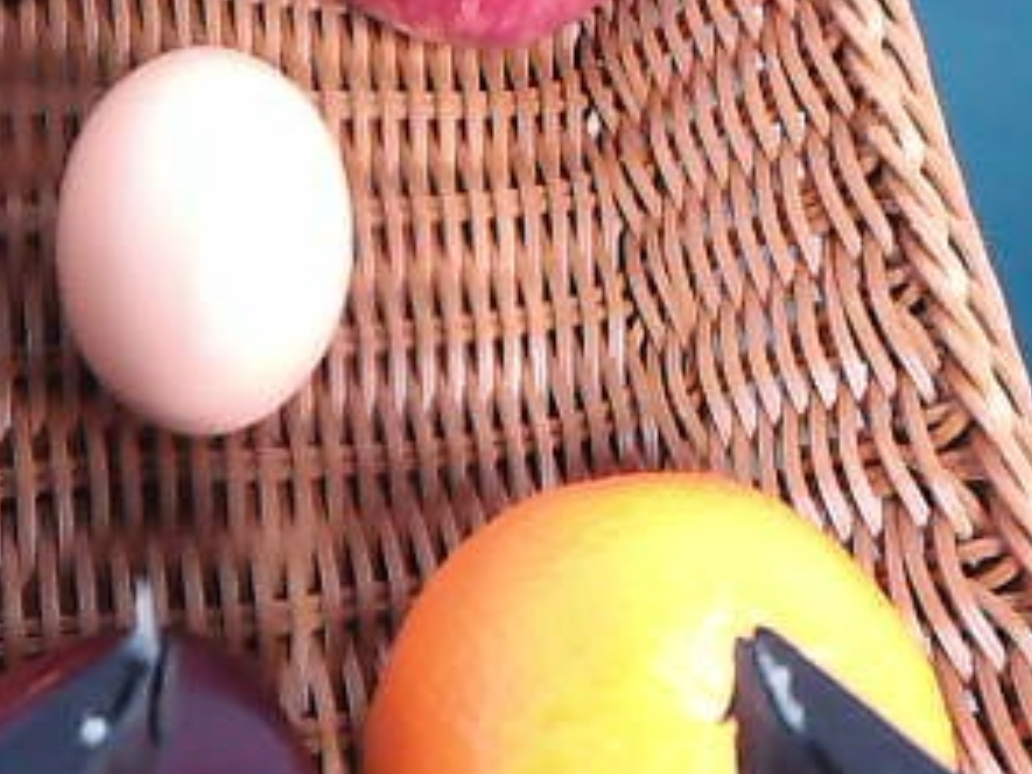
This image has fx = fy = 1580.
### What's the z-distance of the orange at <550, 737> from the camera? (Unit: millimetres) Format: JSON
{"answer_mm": 193}

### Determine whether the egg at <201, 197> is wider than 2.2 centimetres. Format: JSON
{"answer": true}

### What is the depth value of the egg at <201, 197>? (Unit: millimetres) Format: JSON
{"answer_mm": 222}

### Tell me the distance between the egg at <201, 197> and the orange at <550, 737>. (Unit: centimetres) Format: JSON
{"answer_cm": 8.7}

